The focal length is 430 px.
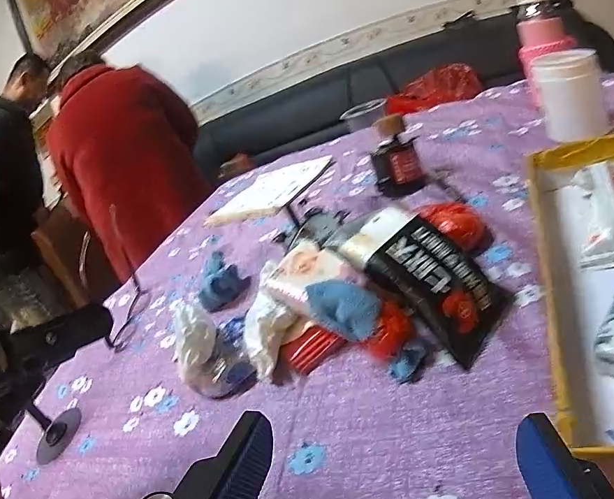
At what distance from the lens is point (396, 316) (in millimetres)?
258

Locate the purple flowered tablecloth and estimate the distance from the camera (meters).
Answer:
(399, 450), 0.210 meters

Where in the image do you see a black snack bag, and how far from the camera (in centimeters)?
(438, 279), 25.4 centimeters

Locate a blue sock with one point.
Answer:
(342, 310)

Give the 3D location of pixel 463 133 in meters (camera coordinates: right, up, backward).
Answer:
(0.227, 0.179, -0.599)

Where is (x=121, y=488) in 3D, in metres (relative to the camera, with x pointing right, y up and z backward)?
(-0.159, -0.181, -0.283)

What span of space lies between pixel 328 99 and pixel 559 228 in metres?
1.480

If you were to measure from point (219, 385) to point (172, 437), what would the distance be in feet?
0.194

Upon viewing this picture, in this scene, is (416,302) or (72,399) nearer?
(416,302)

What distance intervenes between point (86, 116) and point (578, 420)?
4.144 feet

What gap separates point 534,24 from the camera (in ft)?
1.644

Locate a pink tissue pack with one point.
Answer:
(311, 276)

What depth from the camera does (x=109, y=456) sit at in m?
0.326

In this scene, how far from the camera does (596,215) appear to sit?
0.259 m

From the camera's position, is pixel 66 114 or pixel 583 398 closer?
pixel 583 398

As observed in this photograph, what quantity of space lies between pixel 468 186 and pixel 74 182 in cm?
106.9

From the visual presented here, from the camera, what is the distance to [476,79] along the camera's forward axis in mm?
1331

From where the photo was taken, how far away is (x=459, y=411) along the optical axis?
0.213m

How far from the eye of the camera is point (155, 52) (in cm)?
193.4

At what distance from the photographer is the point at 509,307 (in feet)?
0.860

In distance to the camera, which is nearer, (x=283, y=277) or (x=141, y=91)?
(x=283, y=277)
